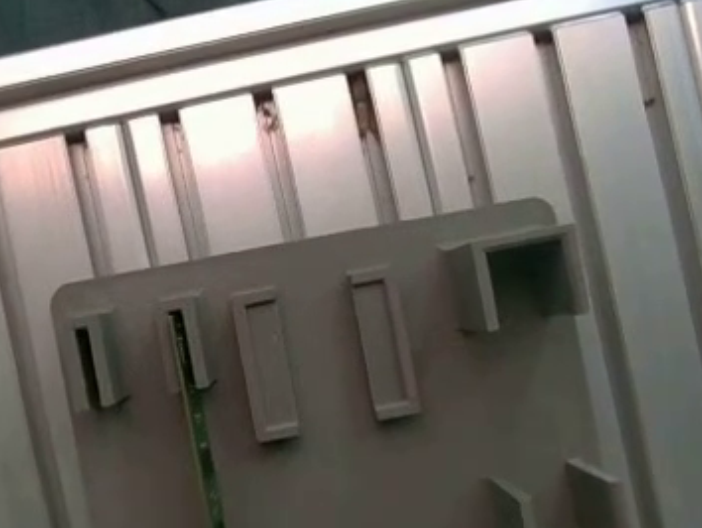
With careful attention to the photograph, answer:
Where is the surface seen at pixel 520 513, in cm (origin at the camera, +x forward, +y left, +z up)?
(28.5, -6.0, -8.9)

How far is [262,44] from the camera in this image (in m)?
0.332

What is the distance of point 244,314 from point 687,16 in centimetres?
22.3

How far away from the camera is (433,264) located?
12.66 inches

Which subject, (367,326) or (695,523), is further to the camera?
(695,523)

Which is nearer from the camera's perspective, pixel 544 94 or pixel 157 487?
pixel 157 487

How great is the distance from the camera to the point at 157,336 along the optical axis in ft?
0.995

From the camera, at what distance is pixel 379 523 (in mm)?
314

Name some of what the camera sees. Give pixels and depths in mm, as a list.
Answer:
- grey fixture plate (330, 481): 313 mm

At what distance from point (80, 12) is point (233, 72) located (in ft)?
3.061

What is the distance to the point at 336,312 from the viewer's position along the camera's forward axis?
12.43 inches

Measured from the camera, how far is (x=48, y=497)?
308 mm

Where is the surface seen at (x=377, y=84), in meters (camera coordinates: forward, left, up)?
(0.332, -0.010, 0.074)

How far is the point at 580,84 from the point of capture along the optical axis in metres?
0.341

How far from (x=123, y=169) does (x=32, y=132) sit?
0.134ft

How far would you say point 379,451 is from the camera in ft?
1.034

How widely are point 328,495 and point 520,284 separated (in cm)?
11.4
